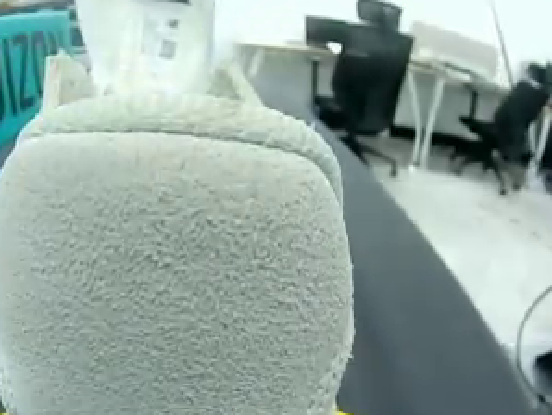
<question>What's the camera's distance to the shoe seen at (167, 308)? Give it in cm.</question>
<answer>approx. 6 centimetres</answer>
<question>Tell me if the surface at (441, 252) is nearer to the camera than 300 centimetres.</question>
<answer>yes</answer>
<question>From this vantage point, how far off is the surface at (439, 2)? Give it in cm.</question>
<answer>approx. 300 centimetres</answer>
<question>Depth reading at the surface at (126, 401)? Give it in cm.</question>
<answer>approx. 5 centimetres</answer>
<question>How far away from the viewer does the surface at (332, 99) sit? Give it in cm.</question>
<answer>approx. 238 centimetres</answer>
<question>Is the surface at (363, 104) set back farther from the camera than the surface at (458, 134)?</question>
<answer>no</answer>
<question>How far away from the viewer does the surface at (67, 23) sit? Give it in cm.</question>
<answer>approx. 53 centimetres</answer>
